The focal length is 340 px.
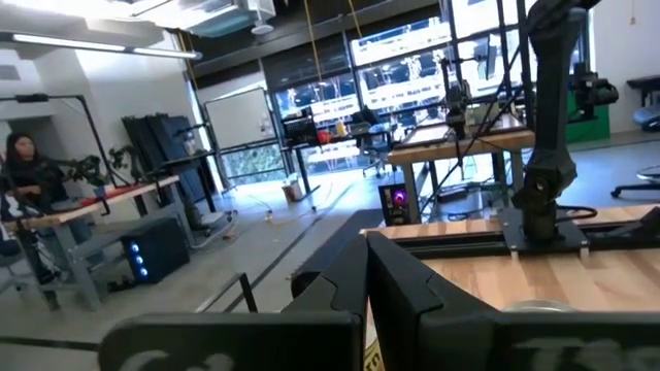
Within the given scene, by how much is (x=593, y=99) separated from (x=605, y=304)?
151.1 centimetres

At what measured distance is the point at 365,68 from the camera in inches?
177.03

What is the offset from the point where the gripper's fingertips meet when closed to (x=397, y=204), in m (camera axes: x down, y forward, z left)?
(0.103, 2.513, -0.492)

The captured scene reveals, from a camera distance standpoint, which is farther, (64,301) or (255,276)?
(64,301)

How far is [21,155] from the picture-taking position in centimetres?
266.7

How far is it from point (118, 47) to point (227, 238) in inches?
104.37

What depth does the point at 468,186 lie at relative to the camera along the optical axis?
2.988m

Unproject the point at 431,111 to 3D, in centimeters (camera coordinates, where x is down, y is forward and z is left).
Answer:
(-100.5, 433.7, -127.6)

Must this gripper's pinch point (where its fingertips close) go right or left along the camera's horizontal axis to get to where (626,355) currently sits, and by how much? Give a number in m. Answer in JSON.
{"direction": "right", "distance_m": 0.022}

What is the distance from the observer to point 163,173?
11.784ft

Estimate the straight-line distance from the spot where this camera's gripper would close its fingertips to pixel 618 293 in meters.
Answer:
0.538

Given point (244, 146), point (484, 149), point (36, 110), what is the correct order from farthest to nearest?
point (244, 146)
point (36, 110)
point (484, 149)

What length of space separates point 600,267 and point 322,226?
300.8 centimetres

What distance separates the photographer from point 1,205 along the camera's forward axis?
2654mm

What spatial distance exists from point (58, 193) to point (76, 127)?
1213 mm

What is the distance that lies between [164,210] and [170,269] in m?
0.630

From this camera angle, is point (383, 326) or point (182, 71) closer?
point (383, 326)

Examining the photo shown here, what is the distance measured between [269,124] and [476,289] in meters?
4.397

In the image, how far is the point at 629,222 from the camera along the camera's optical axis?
1.965 ft

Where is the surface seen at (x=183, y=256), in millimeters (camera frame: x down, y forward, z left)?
(668, 3309, 1496)

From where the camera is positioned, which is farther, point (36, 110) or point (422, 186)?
point (36, 110)

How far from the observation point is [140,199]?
144.87 inches

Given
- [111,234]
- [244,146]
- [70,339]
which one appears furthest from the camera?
[244,146]

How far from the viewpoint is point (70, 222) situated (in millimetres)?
2794

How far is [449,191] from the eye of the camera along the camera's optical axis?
119.08 inches

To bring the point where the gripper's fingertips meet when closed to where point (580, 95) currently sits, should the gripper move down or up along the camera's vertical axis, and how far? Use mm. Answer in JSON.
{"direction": "up", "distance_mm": 489}

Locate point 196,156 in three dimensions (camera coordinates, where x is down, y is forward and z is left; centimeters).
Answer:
(-39.7, 401.7, 165.1)
